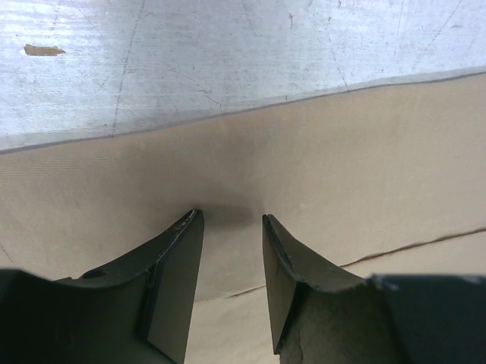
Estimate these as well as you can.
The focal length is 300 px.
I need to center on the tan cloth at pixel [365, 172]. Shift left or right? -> right
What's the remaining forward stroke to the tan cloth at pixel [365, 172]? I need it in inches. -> 1.4
